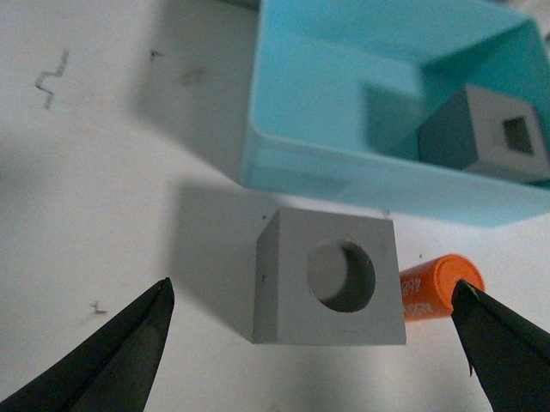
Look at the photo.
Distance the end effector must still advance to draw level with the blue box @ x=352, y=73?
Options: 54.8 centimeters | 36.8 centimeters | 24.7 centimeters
36.8 centimeters
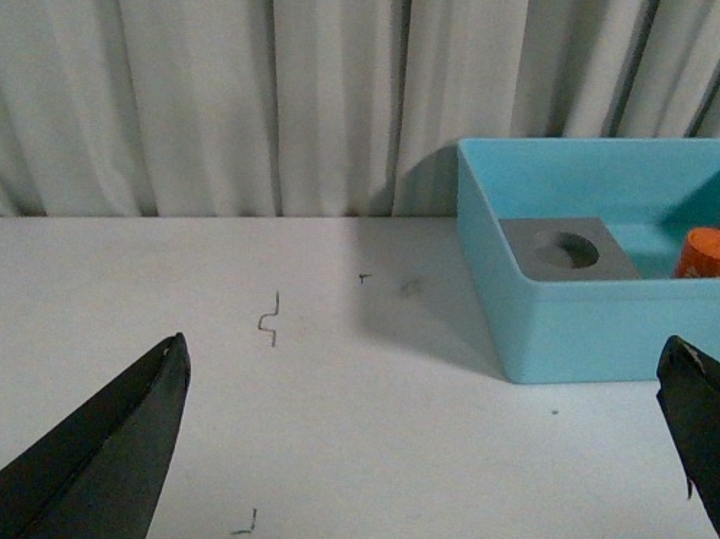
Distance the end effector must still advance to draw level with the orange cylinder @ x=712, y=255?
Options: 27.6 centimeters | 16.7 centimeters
27.6 centimeters
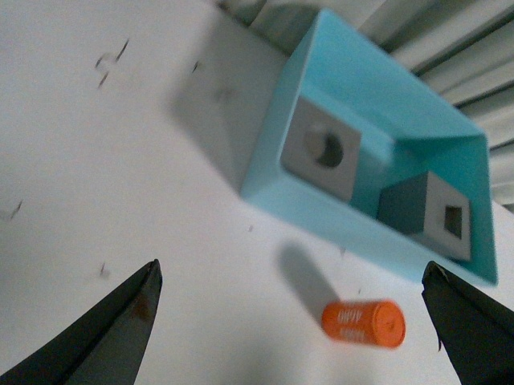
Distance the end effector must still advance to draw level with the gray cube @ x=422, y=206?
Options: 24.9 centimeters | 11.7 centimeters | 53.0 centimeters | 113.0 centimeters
24.9 centimeters
